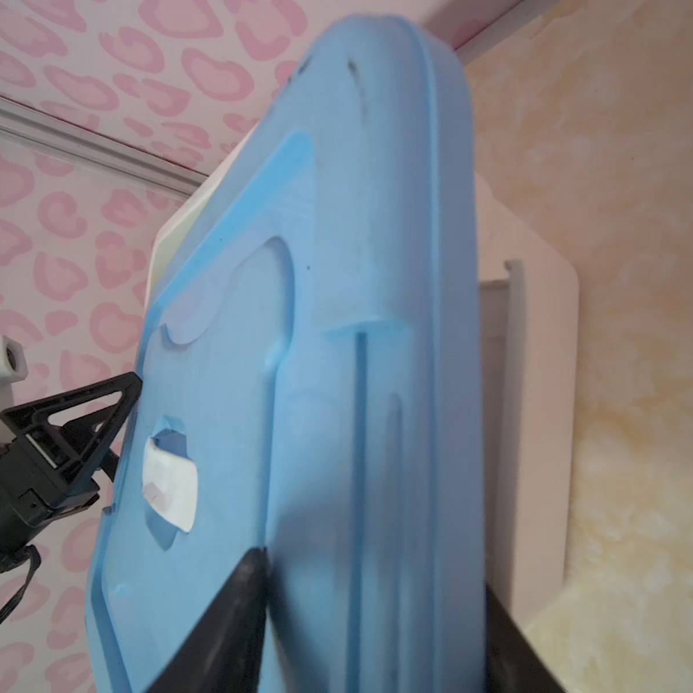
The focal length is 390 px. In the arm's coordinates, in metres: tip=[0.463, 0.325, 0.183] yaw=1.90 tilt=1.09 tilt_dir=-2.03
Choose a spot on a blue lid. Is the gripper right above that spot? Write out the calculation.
Blue lid: pixel (274, 357)
Spot straight below the gripper: (622, 501)
Offset right in the picture ≈ -0.020 m
Offset up in the picture ≈ 0.051 m
Picture right, in the arm's axes = (cos(yaw), sin(yaw)) = (cos(1.90), sin(1.90)) = (-0.323, 0.946)
Picture up, in the arm's axes = (-sin(yaw), cos(yaw)) = (-0.946, -0.323)
Move = offset right · picture right + offset up · picture up = -0.020 · (-0.323, 0.946) + 0.051 · (-0.946, -0.323) = (-0.042, -0.035) m
Target = tip + move = (0.463, 0.325) + (-0.042, -0.035) = (0.421, 0.290) m
Length of the move = √((-0.042)² + (-0.035)²) = 0.055 m
Lined up (within 0.02 m)? 0.055 ≥ 0.02, so no
